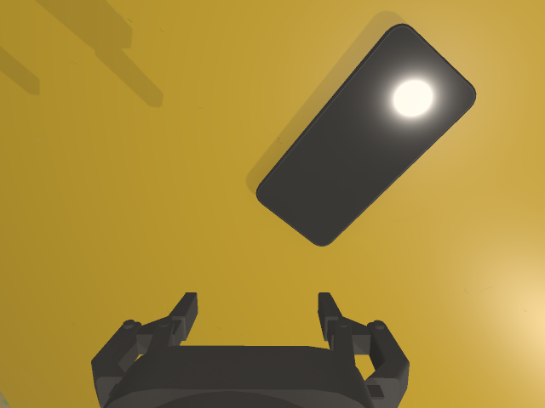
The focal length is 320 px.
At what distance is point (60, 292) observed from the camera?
0.994 ft

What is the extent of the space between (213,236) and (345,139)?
0.419 ft

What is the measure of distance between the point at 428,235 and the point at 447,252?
0.82 inches

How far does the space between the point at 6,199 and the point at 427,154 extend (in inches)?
13.11

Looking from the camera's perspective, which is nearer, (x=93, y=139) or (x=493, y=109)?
(x=493, y=109)

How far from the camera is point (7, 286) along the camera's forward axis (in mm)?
307

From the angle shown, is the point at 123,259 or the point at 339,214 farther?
the point at 123,259

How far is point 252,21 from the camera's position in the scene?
0.659 ft

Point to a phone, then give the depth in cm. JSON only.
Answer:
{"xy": [366, 135], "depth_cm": 21.1}

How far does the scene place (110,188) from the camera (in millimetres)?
256

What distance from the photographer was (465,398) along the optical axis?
0.297 m

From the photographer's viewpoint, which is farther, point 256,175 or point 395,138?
point 256,175

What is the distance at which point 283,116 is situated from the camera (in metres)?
0.220

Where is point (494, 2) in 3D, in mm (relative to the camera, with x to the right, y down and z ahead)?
(126, -115, 184)

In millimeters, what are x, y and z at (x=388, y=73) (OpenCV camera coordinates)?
(70, -79, 196)

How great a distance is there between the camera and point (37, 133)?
0.803 feet

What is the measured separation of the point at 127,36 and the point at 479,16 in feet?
0.709

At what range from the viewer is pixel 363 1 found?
19.1 centimetres
